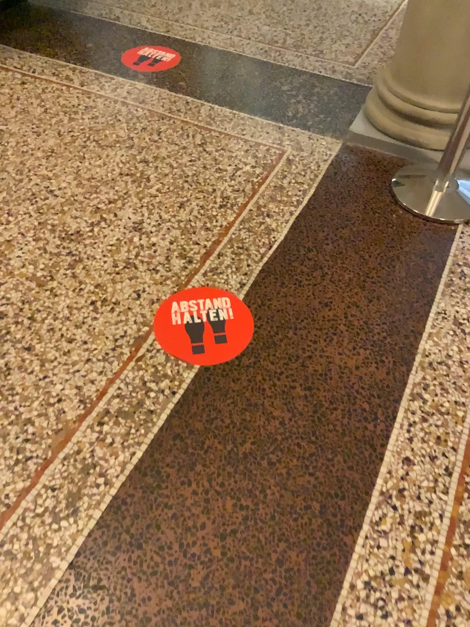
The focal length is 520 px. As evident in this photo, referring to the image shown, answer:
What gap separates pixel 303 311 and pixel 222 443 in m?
0.50

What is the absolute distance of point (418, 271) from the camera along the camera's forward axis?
1.73m

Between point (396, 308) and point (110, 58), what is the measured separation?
200cm

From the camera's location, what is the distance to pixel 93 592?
3.52ft

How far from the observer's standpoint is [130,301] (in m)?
1.60

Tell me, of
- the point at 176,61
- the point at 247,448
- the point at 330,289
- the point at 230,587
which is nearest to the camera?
the point at 230,587

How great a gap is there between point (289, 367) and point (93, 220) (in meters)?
0.88

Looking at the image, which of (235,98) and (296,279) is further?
(235,98)

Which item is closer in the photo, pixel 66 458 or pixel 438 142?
pixel 66 458

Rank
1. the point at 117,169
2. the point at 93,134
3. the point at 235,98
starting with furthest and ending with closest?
the point at 235,98 → the point at 93,134 → the point at 117,169

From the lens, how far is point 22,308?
157 centimetres

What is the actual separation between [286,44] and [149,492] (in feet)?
8.38

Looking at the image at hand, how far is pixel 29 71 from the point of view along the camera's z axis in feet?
8.39

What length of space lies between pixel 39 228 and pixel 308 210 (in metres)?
0.96

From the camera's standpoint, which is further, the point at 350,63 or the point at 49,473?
the point at 350,63

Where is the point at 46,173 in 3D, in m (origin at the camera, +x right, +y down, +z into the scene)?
(-0.72, -0.51, 2.01)

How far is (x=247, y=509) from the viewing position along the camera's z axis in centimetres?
120

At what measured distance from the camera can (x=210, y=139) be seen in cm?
222

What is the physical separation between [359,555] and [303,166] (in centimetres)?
147

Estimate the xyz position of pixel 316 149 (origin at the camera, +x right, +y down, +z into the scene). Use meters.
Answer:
(0.34, -0.66, 2.20)

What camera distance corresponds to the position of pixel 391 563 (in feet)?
3.74

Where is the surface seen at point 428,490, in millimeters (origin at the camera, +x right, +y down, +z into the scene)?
(465, 438, 1252)

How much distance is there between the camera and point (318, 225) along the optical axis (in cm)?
187
